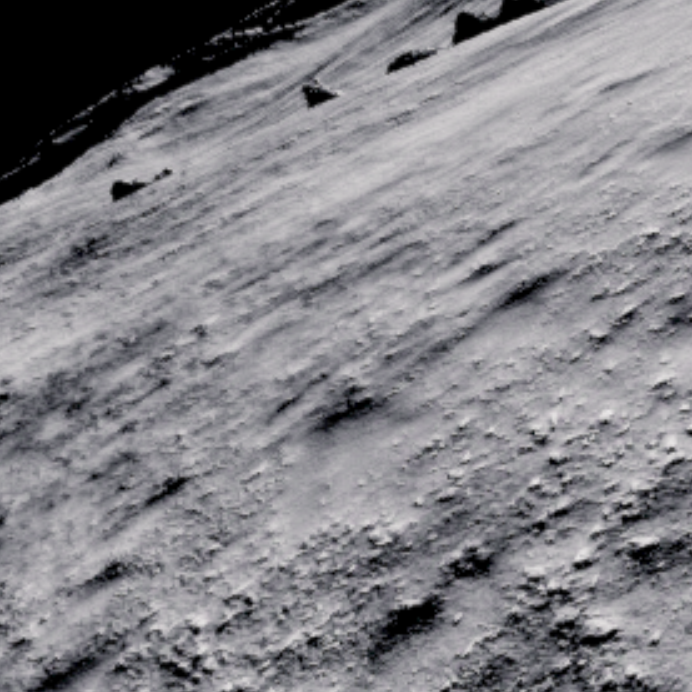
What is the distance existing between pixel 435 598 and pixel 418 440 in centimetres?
160

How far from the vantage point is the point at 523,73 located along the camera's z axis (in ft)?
57.4

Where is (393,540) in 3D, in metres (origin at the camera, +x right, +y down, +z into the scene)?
(0.31, 1.10, 4.85)

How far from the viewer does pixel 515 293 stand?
6577 mm

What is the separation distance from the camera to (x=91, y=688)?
5.90m

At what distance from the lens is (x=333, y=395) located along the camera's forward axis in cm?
747

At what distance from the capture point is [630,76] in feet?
35.9

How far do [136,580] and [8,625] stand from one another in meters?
1.71

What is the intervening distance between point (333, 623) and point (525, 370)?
6.44 ft

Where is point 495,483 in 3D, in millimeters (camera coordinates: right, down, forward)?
(869, 759, 4577)

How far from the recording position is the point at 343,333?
8927mm

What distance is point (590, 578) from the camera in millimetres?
3497

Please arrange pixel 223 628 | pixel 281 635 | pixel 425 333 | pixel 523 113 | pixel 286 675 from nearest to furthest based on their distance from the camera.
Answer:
1. pixel 286 675
2. pixel 281 635
3. pixel 223 628
4. pixel 425 333
5. pixel 523 113

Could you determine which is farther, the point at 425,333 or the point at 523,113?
the point at 523,113

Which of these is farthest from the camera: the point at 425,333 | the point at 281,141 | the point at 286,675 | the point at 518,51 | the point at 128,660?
the point at 281,141

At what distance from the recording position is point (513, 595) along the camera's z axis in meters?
3.77

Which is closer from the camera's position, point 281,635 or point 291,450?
point 281,635

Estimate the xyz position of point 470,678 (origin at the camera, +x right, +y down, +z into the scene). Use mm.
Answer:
(559, 1387, 3566)

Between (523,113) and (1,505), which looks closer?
(1,505)

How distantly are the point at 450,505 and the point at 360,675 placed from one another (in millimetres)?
1028

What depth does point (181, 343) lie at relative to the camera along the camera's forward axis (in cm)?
1383

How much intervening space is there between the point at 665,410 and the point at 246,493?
3.88 m

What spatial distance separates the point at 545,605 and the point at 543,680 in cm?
37
